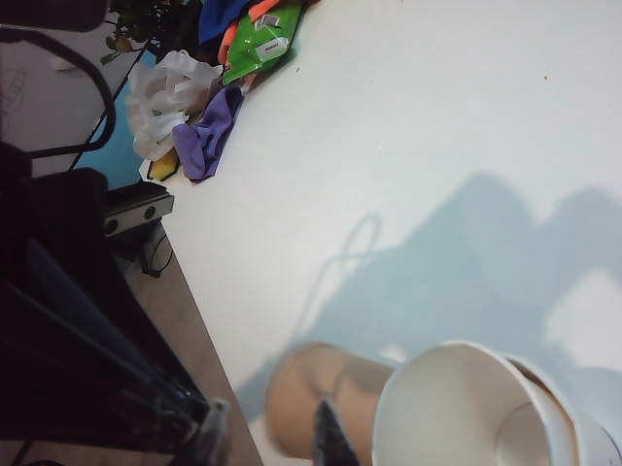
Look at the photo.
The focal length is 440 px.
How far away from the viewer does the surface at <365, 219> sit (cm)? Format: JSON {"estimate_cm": 40.9}
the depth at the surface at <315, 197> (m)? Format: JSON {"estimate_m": 0.486}
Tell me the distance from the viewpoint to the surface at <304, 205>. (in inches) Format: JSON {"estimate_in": 19.5}
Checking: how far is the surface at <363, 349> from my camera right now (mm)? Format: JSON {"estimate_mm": 348}
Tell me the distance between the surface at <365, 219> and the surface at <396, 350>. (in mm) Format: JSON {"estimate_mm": 130}
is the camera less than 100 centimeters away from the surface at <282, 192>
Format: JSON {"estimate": true}
